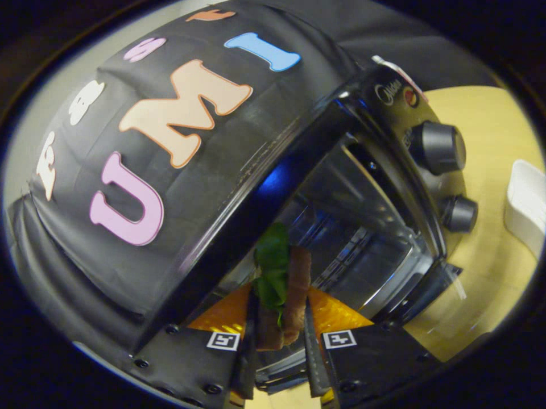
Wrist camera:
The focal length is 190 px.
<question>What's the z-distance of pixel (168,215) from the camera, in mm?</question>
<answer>~517 mm</answer>
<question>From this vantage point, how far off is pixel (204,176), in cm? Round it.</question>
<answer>~51 cm</answer>
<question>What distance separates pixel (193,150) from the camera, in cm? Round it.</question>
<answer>~48 cm</answer>
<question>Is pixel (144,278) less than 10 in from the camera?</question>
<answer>nope</answer>
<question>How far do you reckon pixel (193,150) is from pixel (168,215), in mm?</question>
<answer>~236 mm</answer>
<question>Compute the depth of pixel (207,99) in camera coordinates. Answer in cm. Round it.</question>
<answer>~45 cm</answer>
